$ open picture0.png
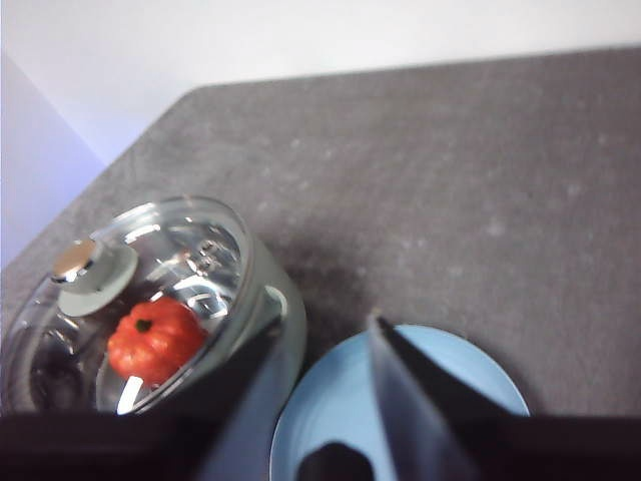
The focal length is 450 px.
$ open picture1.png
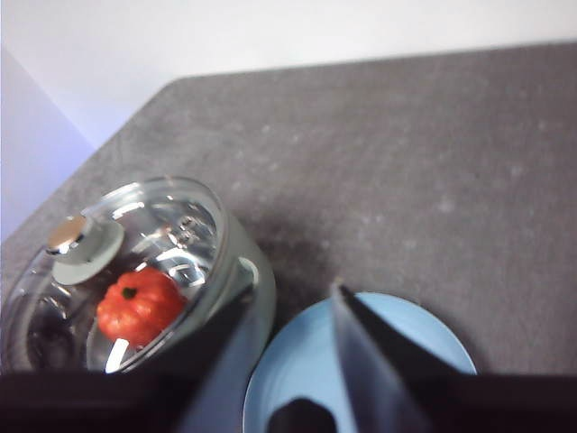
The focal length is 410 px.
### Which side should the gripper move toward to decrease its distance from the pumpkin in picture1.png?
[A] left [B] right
A

